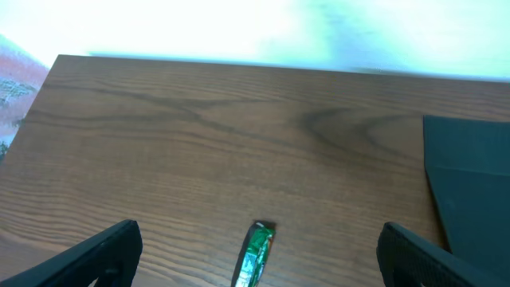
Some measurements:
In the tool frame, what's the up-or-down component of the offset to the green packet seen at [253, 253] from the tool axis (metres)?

Down 0.190 meters.

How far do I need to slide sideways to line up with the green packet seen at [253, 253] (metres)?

Left 0.003 meters.

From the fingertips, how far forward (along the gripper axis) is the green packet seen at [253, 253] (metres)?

0.156 meters.

